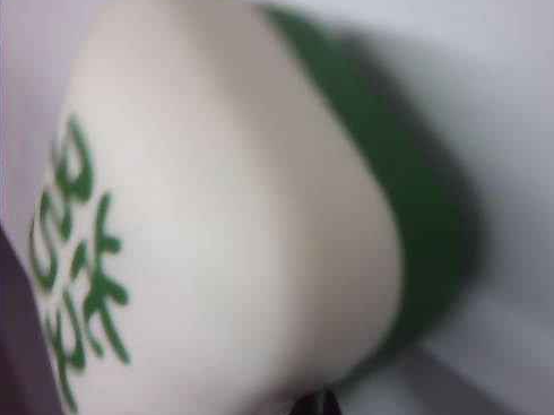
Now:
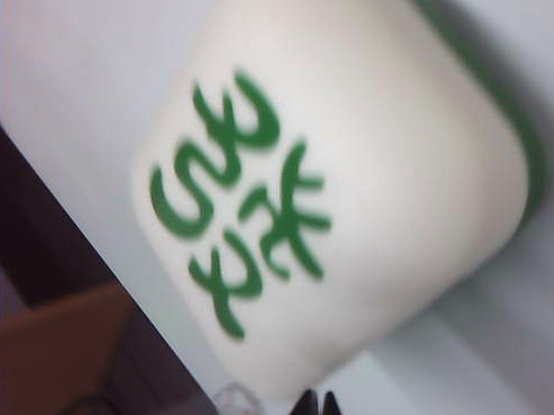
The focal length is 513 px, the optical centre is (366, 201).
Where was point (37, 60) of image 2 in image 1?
[3, 159]
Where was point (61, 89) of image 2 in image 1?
[12, 174]
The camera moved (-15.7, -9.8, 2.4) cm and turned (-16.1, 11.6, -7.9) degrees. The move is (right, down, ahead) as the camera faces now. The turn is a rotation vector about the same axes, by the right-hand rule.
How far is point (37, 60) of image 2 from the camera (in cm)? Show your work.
In image 1: (3, 159)
Lens distortion: small
Without the rotation = (3, 159) rotated by (16.1, -11.6, 7.9) degrees = (-205, -95)
Parallax in x = -205 - 37 = -242 px
Pixels from centre = -205 - 366 = -571 px
Depth = (focal length × move right - pixels from centre × move ahead) / parallax = (513 × (-15.7) - (-571) × 2.4) / (-242) = (-8054.1 - (-1370.4)) / (-242) = -6683.7 / (-242) = 27.6 cm
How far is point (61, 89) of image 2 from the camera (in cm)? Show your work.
In image 1: (12, 174)
Lens distortion: small
Without the rotation = (12, 174) rotated by (16.1, -11.6, 7.9) degrees = (-188, -71)
Parallax in x = -188 - 61 = -249 px
Pixels from centre = -188 - 366 = -554 px
Depth = (focal length × move right - pixels from centre × move ahead) / parallax = (513 × (-15.7) - (-554) × 2.4) / (-249) = (-8054.1 - (-1329.6)) / (-249) = -6724.5 / (-249) = 27.0 cm
